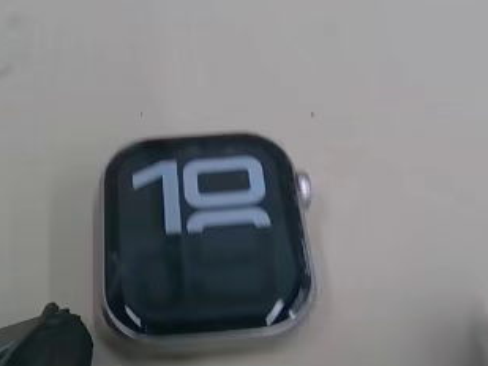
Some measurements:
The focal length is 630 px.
**The watch — how wide is it in reality? Use inches. Leave out the unit.**
1.3

**I'd like the distance from the camera to the watch. Use inches. Leave out the unit.**
4.0

